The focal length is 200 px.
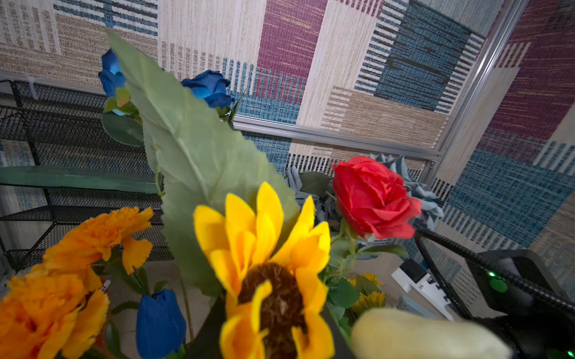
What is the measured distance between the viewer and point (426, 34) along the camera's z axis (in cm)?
55.7

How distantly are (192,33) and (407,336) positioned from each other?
51.1 cm

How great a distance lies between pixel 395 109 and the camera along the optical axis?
639 mm

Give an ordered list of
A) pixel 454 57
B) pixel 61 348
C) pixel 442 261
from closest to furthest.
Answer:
pixel 61 348, pixel 454 57, pixel 442 261

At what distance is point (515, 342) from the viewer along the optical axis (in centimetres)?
26.1

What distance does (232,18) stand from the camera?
15.87 inches

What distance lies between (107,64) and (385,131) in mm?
685

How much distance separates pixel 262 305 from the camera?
0.224 ft

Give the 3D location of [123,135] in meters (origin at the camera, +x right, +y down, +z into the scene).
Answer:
(-0.176, -0.044, 0.208)

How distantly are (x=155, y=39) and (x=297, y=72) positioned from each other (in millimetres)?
305

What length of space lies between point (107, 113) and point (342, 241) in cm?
26.1

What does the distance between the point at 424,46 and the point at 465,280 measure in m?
0.690

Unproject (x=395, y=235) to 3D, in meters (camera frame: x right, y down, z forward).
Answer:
(0.080, 0.039, 0.157)

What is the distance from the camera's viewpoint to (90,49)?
345mm

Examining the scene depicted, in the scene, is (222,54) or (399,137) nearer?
(222,54)

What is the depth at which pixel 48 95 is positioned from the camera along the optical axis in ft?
1.107

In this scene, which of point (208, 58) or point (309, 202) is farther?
point (208, 58)

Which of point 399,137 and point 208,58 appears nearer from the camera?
point 208,58

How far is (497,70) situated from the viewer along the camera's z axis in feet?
2.087

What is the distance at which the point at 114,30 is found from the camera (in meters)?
0.352

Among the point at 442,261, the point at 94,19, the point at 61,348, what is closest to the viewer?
the point at 61,348

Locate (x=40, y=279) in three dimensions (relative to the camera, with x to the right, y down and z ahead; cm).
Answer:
(-13.4, 5.1, 10.4)

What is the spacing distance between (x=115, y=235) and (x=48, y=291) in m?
0.042
